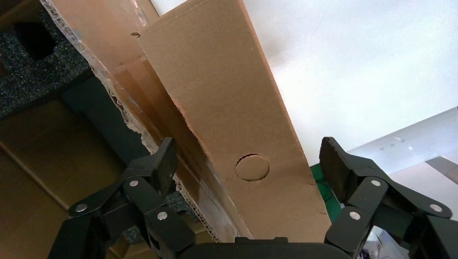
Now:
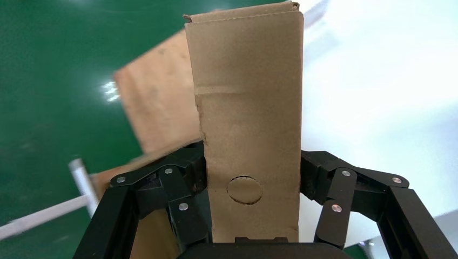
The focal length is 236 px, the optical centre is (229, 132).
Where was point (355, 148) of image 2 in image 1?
[332, 29]
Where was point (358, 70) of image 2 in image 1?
out of view
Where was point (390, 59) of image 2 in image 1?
out of view
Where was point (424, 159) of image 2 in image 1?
[429, 42]
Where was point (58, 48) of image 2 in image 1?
out of view
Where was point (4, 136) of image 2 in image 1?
out of view
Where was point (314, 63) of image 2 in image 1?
out of view
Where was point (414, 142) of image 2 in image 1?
[422, 14]
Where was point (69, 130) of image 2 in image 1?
out of view
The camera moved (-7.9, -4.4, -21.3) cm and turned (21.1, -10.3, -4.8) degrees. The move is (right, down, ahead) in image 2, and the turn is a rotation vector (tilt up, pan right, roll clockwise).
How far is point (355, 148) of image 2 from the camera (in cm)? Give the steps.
Same point in image 1: (332, 29)
Lens distortion: small
Without the rotation = (332, 29) rotated by (-21.1, 10.3, 4.8) degrees = (381, 127)
Shift in x = 381 - 355 = 26 px
Pixels from centre = 381 - 229 = 152 px
Depth = (focal length × move right - pixels from centre × move ahead) / shift = (236 × (-7.9) - 152 × (-21.3)) / 26 = (-1864.4 - (-3237.6)) / 26 = 1373.2 / 26 = 52.8 cm
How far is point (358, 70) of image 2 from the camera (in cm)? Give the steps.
Same point in image 1: out of view, so can't triangulate
Depth ≈ 52.8 cm
